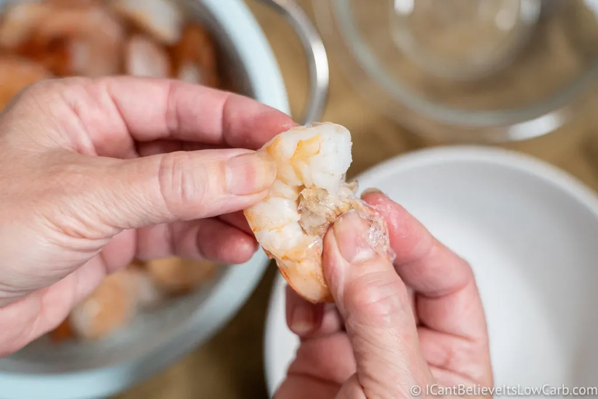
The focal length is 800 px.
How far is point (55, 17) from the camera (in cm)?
40.7
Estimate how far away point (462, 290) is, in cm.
34.2
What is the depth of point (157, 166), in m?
0.271
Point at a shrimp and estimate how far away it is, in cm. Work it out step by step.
Position in the image: (308, 205)
Endpoints: (303, 297), (316, 124)
Apparent size = √((316 - 303)² + (297 - 124)²) = 173 px
Actual size ≈ 6.2 cm
Depth = focal length × actual size / apparent size = 800 × 6.2 / 173 = 28.7 cm
